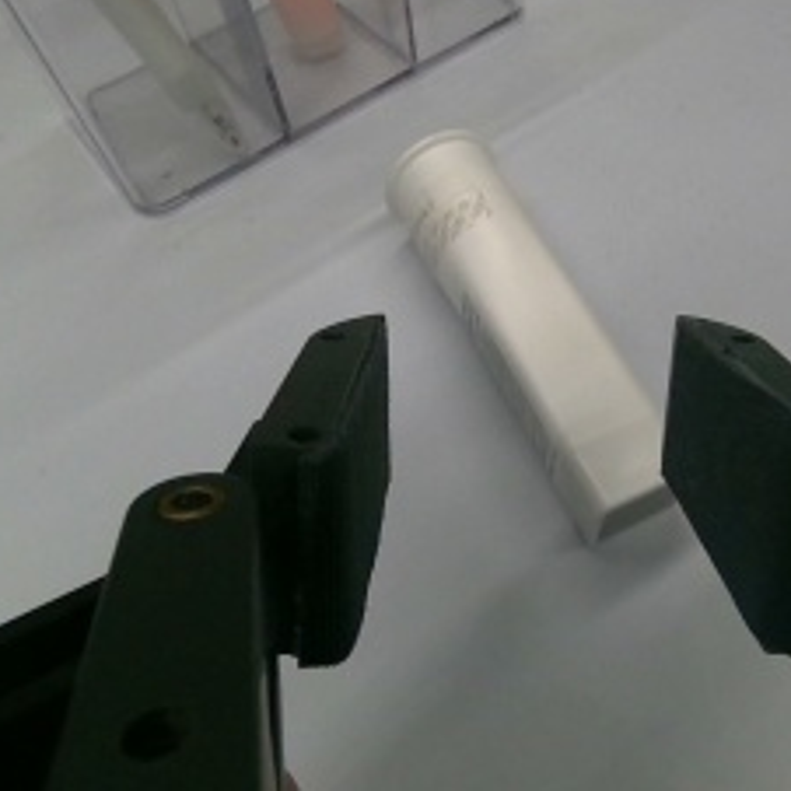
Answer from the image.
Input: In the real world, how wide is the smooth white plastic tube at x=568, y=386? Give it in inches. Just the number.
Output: 0.9
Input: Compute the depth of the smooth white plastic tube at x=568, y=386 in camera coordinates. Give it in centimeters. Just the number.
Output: 14.1
